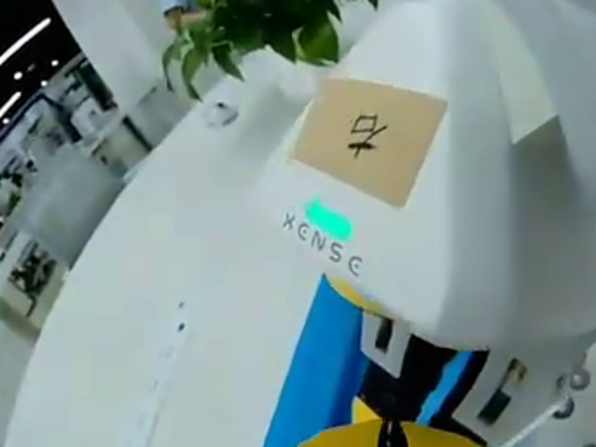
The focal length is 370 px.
The estimated depth of point (386, 364) from the camera is 0.130 m.
The estimated depth of point (471, 411) from the camera is 0.101 m.
Point (386, 364) lies at a distance from point (336, 329) of about 0.120 m.
Going straight from point (242, 411) to point (178, 44) covers 0.541 m.
The distance between the camera and point (390, 221) comes out to 0.044 m.
The camera sees point (103, 291) at a depth of 0.584 m.
By my estimate, point (242, 411) is 0.278 m from the camera.
The scene depth at point (178, 44) is 0.542 m.
